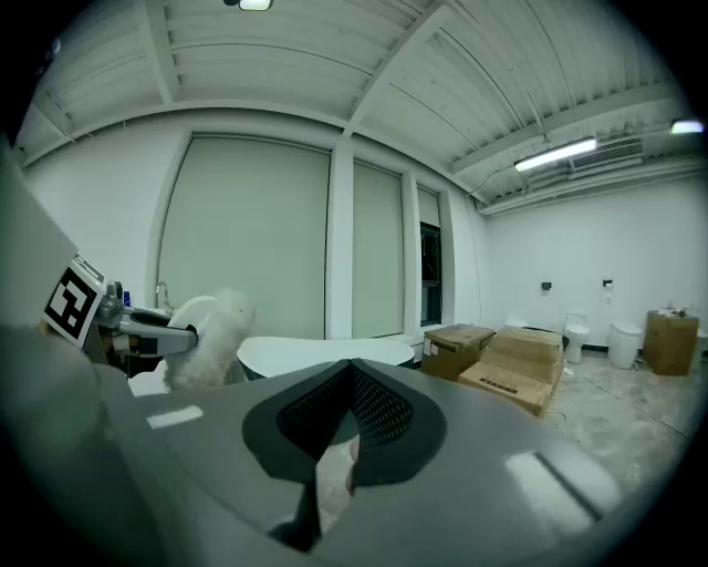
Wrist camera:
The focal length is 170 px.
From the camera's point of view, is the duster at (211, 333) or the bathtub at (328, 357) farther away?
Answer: The bathtub.
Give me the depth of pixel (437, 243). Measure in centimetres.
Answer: 239.1 centimetres.
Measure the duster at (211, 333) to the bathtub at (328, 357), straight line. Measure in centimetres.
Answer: 121.3 centimetres.
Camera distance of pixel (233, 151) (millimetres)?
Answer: 1189 millimetres.
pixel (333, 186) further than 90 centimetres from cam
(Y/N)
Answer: Y.
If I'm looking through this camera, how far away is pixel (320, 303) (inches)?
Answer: 61.6 inches.
